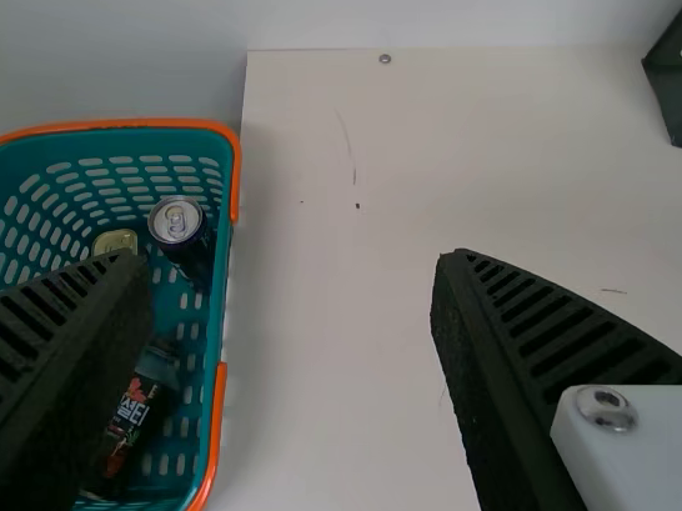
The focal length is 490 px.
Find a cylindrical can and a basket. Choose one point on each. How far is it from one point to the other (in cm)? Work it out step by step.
Cylindrical can: pixel (179, 220), depth ≈ 48.6 cm
Basket: pixel (34, 195), depth ≈ 53.4 cm
Offset in the image plane ≈ 17.8 cm
Depth offset = 53.4 - 48.6 = 4.8 cm
Straight-line distance = sqrt(offset in the image plane^2 + depth offset^2) = sqrt(17.8^2 + 4.8^2) = 18.4 cm
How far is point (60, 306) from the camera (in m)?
0.094
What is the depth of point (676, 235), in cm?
48.2
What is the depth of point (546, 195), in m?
0.507
